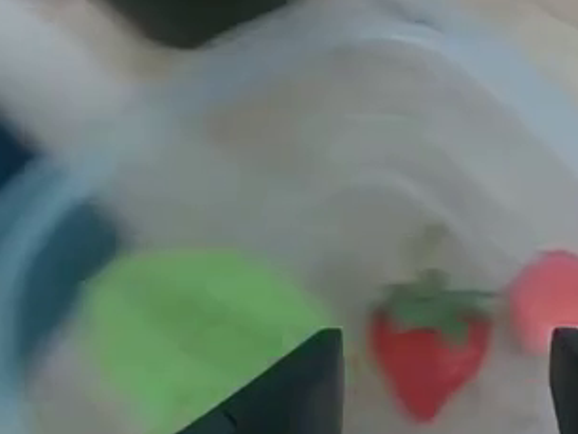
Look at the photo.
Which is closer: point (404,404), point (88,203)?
point (404,404)
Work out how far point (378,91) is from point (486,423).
0.119 metres
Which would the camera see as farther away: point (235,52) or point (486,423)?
point (235,52)
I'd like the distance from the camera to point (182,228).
0.220 metres
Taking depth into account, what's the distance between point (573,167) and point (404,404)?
0.098 metres
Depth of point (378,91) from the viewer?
0.222 metres
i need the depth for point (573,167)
0.196 metres
